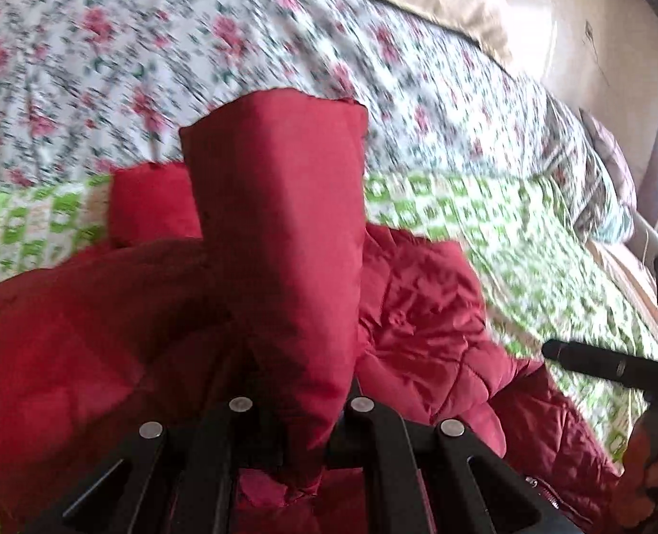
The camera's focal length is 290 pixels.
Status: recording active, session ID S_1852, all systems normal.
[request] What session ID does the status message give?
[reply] S_1852
[request] When you look at this picture and think about how far things are from the camera, which would you say is nearer, the sleeve located at (282, 246) or the spot at pixel (294, 64)? Answer in a sentence.
[reply] Looking at the sleeve located at (282, 246) and the spot at pixel (294, 64), what sits nearer the lens is the sleeve located at (282, 246).
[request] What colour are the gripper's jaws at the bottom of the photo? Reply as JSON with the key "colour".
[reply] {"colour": "black"}
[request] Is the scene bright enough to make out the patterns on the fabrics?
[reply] Yes, it's well lit
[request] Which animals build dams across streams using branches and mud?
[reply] Beavers build dams across streams using branches and mud.
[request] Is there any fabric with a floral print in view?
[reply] Yes, there is
